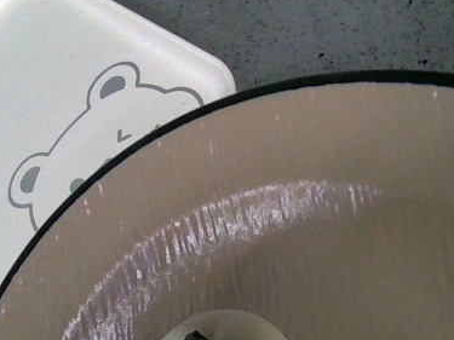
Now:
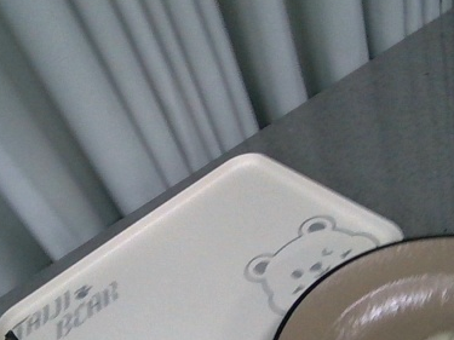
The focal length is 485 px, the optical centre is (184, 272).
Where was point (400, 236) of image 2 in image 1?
[231, 86]
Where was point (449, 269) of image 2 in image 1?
[288, 168]
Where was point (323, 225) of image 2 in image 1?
[123, 81]
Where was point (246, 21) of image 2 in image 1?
out of view
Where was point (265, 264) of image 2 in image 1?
[37, 171]
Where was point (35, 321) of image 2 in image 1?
out of view
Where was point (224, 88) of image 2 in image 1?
out of view
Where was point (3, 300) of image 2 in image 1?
out of view
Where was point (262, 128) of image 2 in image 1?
out of view
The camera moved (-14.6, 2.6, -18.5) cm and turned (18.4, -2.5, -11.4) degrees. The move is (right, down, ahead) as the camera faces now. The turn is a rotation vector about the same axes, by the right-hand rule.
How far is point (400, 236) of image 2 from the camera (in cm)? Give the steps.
Match in image 1: (231, 86)
Lens distortion: small
Corrected for the turn = (231, 86) rotated by (-18.4, 2.5, 11.4) degrees = (268, 263)
Disparity in x = 268 − 400 = -132 px
Pixels from centre = 268 − 184 = 84 px
Depth = (focal length × move right − pixels from centre × move ahead) / disparity = (485 × (-14.6) − 84 × (-18.5)) / (-132) = (-7081 − (-1554)) / (-132) = -5527 / (-132) = 41.9 cm
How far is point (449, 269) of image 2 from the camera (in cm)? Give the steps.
Match in image 1: (288, 168)
Lens distortion: small
Corrected for the turn = (288, 168) rotated by (-18.4, 2.5, 11.4) degrees = (312, 349)
Disparity in x = 312 − 449 = -137 px
Pixels from centre = 312 − 184 = 128 px
Depth = (focal length × move right − pixels from centre × move ahead) / disparity = (485 × (-14.6) − 128 × (-18.5)) / (-137) = (-7081 − (-2368)) / (-137) = -4713 / (-137) = 34.4 cm
